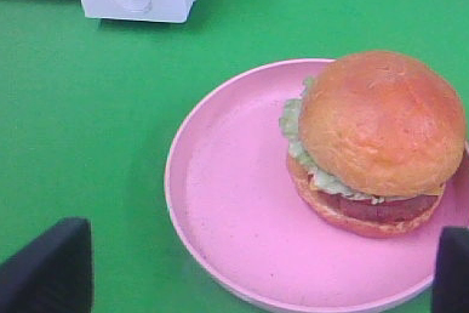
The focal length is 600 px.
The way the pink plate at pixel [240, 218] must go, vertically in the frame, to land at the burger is up.
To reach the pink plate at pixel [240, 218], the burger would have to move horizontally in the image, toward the left.
